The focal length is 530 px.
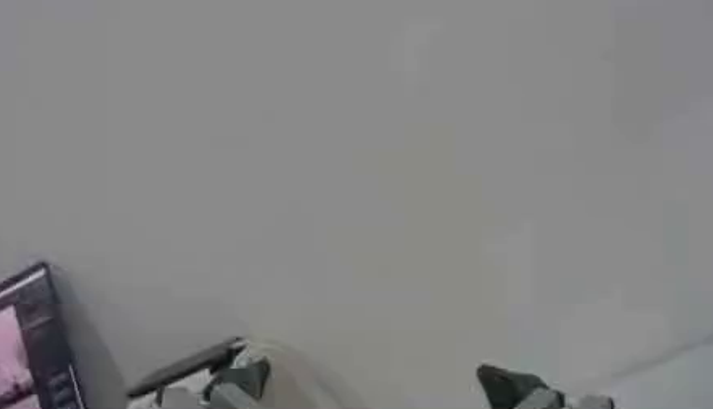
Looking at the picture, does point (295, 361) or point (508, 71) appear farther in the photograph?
point (295, 361)

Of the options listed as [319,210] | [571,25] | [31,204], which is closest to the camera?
[571,25]

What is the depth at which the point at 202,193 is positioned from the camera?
0.70 metres

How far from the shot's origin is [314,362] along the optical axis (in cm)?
71.0

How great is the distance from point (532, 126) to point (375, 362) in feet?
1.16

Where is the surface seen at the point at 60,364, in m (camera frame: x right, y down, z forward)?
(-0.408, 0.221, 0.713)

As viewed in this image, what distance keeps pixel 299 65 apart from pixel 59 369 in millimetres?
525

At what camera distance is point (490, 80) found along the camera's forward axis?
2.032ft

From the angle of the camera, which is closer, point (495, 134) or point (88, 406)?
point (495, 134)

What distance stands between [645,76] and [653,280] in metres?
0.23

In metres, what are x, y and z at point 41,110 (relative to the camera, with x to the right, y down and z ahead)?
(-0.430, -0.127, 0.726)

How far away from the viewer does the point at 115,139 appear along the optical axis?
71.3 centimetres

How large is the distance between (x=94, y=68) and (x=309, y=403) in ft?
1.74

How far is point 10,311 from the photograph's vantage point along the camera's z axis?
743mm

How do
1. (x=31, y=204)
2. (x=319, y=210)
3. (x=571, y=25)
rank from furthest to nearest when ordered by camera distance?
1. (x=31, y=204)
2. (x=319, y=210)
3. (x=571, y=25)

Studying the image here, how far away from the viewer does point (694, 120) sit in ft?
1.93

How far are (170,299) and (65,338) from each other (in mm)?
154

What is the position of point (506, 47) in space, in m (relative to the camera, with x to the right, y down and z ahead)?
(0.168, -0.175, 0.611)

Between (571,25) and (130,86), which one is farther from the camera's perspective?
(130,86)

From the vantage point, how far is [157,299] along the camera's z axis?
73.5 centimetres

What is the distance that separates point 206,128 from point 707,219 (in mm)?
604

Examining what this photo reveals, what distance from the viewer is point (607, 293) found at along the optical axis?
63.1 cm

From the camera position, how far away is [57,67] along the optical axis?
71.3 cm
